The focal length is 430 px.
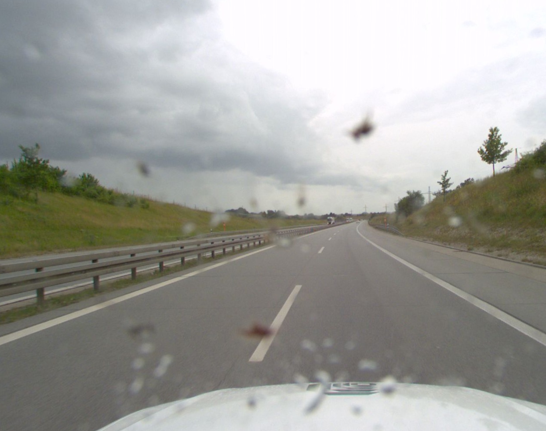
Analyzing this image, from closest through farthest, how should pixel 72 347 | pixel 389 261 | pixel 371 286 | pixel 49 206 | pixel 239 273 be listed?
1. pixel 72 347
2. pixel 371 286
3. pixel 239 273
4. pixel 389 261
5. pixel 49 206

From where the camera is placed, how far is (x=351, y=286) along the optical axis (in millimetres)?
10136

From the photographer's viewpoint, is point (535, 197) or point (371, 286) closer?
point (371, 286)

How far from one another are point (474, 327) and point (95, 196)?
62229 millimetres

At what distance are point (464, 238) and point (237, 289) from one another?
2081 centimetres

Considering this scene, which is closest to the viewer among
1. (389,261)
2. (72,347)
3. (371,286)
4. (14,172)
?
(72,347)

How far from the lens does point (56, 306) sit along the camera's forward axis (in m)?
8.93

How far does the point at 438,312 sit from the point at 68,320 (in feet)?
20.0

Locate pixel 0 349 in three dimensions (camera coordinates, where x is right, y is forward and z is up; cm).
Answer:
(-339, 601, -169)

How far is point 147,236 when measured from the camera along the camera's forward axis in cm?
5162

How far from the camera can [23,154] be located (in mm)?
43599

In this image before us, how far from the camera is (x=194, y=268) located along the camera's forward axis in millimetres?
15990

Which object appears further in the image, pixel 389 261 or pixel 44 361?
pixel 389 261

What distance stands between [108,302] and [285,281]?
4.33 metres

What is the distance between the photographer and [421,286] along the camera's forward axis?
31.5ft

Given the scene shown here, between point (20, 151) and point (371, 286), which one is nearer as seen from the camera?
point (371, 286)

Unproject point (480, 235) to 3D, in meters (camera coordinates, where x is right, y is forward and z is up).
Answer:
(12.91, 24.63, -1.21)

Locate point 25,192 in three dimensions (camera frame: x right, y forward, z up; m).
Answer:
(-23.03, 44.88, 2.11)

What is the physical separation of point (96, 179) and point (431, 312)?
64.0m

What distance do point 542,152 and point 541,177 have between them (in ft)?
30.4

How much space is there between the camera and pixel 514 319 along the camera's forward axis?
6113 millimetres

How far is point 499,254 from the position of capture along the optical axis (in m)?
16.7

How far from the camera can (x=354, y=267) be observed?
14.4 meters
